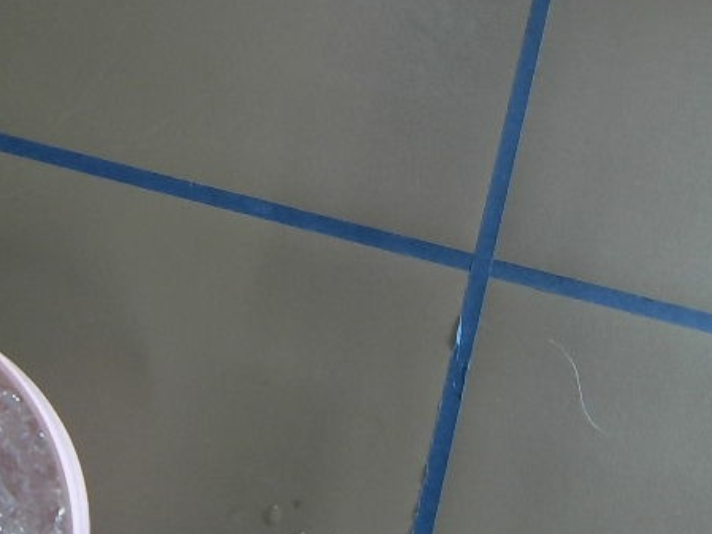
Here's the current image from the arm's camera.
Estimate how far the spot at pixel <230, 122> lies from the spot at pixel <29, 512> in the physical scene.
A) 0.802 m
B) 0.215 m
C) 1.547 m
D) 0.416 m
B
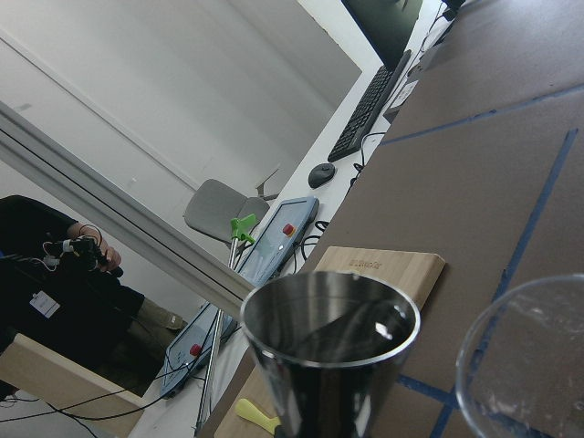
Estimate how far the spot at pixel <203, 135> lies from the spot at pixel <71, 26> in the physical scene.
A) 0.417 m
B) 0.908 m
B
